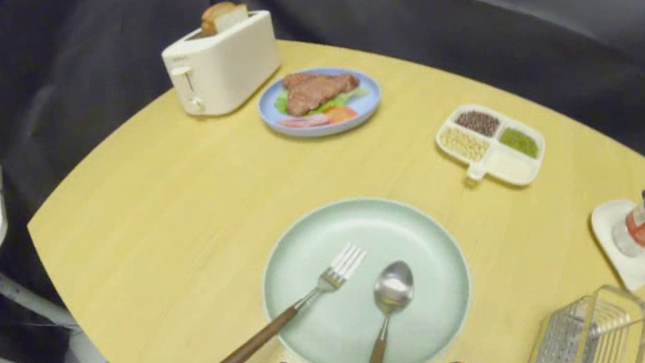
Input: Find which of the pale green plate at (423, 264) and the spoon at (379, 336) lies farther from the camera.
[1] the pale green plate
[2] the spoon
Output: 1
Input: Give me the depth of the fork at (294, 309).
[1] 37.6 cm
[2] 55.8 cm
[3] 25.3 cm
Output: 3
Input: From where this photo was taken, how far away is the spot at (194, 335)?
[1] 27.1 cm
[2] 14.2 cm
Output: 1
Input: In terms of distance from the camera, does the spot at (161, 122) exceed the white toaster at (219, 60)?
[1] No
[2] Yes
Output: 2
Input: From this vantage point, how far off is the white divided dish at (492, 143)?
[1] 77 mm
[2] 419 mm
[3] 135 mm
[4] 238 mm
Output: 2
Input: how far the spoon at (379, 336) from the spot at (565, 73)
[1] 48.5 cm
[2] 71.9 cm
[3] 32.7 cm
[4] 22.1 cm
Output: 2
